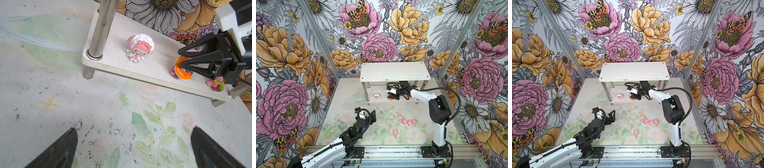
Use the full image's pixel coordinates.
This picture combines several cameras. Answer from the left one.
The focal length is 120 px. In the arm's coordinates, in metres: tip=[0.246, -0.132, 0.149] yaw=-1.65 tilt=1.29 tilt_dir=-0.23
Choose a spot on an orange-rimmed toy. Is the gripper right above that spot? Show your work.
Orange-rimmed toy: at (183, 71)
Spot straight below the gripper: (92, 165)
Gap right in the image ≈ 0.162 m
Gap up in the image ≈ 0.170 m
Image right, in the arm's axes = (cos(yaw), sin(yaw)) = (cos(-1.65), sin(-1.65)) = (-0.079, -0.997)
Image up, in the arm's axes = (-sin(yaw), cos(yaw)) = (0.997, -0.079)
Move = gap right × image right + gap up × image up = 0.162 × (-0.079, -0.997) + 0.170 × (0.997, -0.079) = (0.157, -0.175) m
Goal = tip + move = (0.246, -0.132) + (0.157, -0.175) = (0.403, -0.307) m
Distance to move = √(0.157² + (-0.175)²) = 0.235 m
Lined up (within 0.02 m)? 0.235 ≥ 0.02, so no
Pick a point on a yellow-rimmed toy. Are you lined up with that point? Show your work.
Yellow-rimmed toy: at (216, 85)
Spot straight below the gripper: (92, 165)
Gap right in the image ≈ 0.301 m
Gap up in the image ≈ 0.180 m
Image right, in the arm's axes = (cos(yaw), sin(yaw)) = (cos(-1.65), sin(-1.65)) = (-0.079, -0.997)
Image up, in the arm's axes = (-sin(yaw), cos(yaw)) = (0.997, -0.079)
Move = gap right × image right + gap up × image up = 0.301 × (-0.079, -0.997) + 0.180 × (0.997, -0.079) = (0.156, -0.314) m
Goal = tip + move = (0.246, -0.132) + (0.156, -0.314) = (0.402, -0.446) m
Distance to move = √(0.156² + (-0.314)²) = 0.351 m
Lined up (within 0.02 m)? 0.351 ≥ 0.02, so no
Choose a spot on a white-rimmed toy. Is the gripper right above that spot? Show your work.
White-rimmed toy: at (140, 48)
Spot straight below the gripper: (92, 165)
Gap right in the image ≈ 0.030 m
Gap up in the image ≈ 0.162 m
Image right, in the arm's axes = (cos(yaw), sin(yaw)) = (cos(-1.65), sin(-1.65)) = (-0.079, -0.997)
Image up, in the arm's axes = (-sin(yaw), cos(yaw)) = (0.997, -0.079)
Move = gap right × image right + gap up × image up = 0.030 × (-0.079, -0.997) + 0.162 × (0.997, -0.079) = (0.159, -0.043) m
Goal = tip + move = (0.246, -0.132) + (0.159, -0.043) = (0.405, -0.175) m
Distance to move = √(0.159² + (-0.043)²) = 0.165 m
Lined up (within 0.02 m)? 0.165 ≥ 0.02, so no
